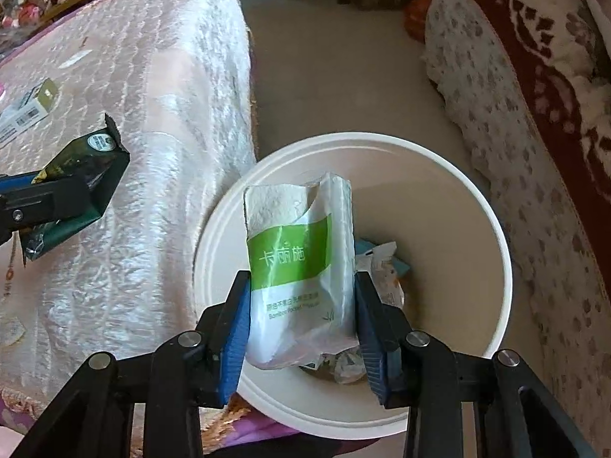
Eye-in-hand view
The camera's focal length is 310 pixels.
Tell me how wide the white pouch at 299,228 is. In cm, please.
About 4cm

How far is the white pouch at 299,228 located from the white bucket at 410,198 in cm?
About 23cm

